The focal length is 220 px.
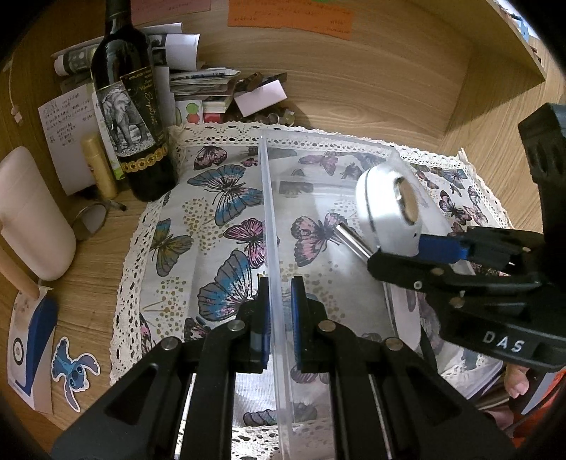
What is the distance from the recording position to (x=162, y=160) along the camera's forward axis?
0.22 meters

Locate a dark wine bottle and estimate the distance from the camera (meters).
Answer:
(131, 117), 0.157 meters

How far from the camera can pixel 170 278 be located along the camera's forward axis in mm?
170

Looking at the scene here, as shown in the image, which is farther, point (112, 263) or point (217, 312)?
point (112, 263)

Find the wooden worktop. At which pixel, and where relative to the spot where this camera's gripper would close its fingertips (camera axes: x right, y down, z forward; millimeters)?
[371, 88], offset (174, -306, 203)

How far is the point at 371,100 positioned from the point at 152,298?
471 mm

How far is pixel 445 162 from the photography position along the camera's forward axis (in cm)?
37.6

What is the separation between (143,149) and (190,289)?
6.19 inches

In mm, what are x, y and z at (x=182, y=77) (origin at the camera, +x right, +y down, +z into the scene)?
(-127, -191, 203)

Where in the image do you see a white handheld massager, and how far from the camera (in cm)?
(386, 202), 11.3 cm

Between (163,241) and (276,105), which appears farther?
(276,105)

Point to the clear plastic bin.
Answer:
(272, 226)

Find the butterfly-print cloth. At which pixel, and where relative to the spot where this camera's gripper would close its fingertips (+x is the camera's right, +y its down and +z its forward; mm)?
(212, 198), offset (-79, -69, 106)

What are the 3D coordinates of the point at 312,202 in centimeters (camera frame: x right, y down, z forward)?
(3.4, -3.1, 25.0)

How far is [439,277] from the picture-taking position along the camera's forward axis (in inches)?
3.22

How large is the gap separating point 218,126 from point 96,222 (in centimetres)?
21.4

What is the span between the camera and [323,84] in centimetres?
32.8

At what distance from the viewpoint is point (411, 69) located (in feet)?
0.96

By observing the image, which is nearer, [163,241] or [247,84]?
[163,241]

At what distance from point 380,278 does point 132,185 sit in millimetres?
277

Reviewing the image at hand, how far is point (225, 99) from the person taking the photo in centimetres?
24.4

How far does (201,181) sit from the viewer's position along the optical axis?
9.84 inches
